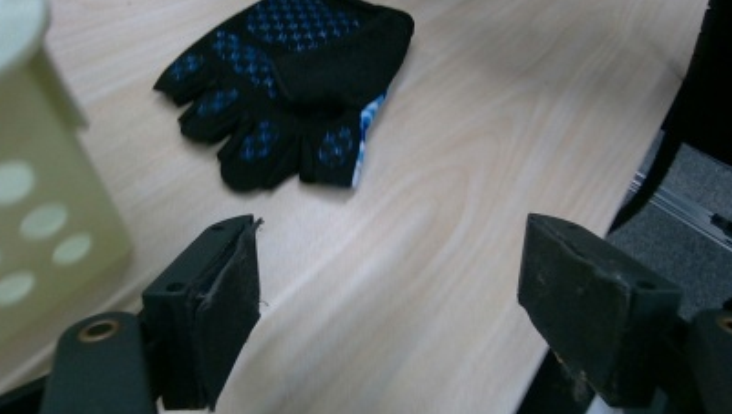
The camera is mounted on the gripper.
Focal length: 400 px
Looking through the camera, the spot at (92, 110) is about 6 in away.
Measured from the camera, the spot at (369, 46) is 7 in away.
The spot at (203, 287) appears at a camera distance of 3 in.
The spot at (544, 279) appears at a camera distance of 3 in.
From where the picture was taken, the spot at (42, 372) is about 4 in away.
